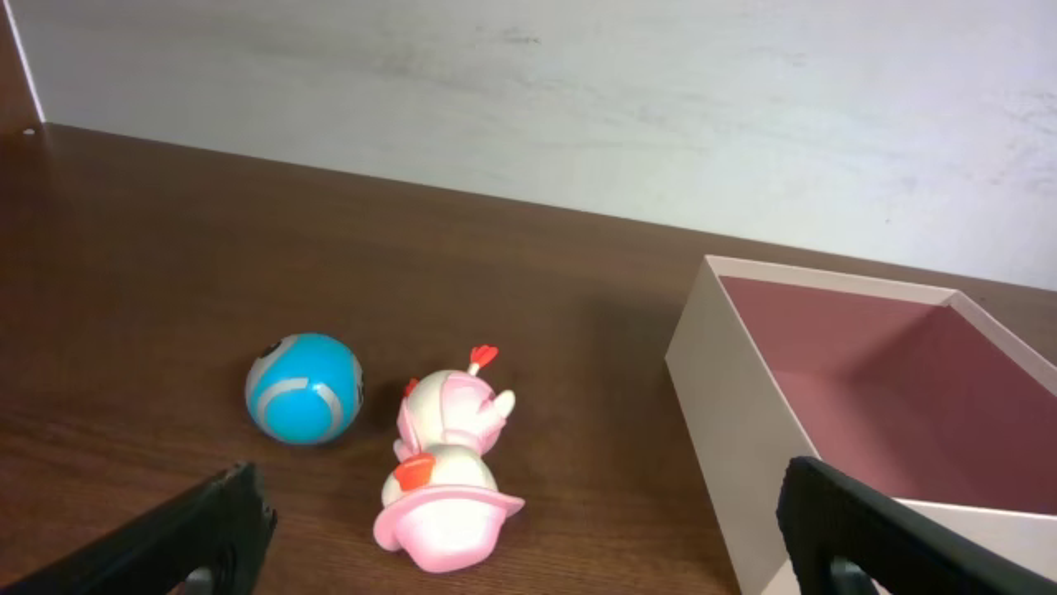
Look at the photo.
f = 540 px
Operator: Someone sees this photo directly on a screen. Which half, right or left, should they look at to find the blue ball toy at (304,389)?
Robot: left
Operator: If the camera pans left, does the blue ball toy at (304,389) leave the frame earlier or later than whatever is at the centre right now?
Robot: later
